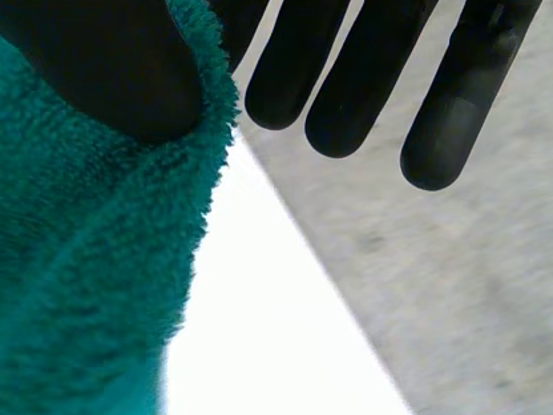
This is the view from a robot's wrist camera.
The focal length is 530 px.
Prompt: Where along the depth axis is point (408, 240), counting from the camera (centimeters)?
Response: 60.8 cm

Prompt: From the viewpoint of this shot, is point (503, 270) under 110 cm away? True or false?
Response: True

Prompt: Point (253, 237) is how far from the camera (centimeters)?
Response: 57.5 cm

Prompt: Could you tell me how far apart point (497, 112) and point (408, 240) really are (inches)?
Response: 6.7 in

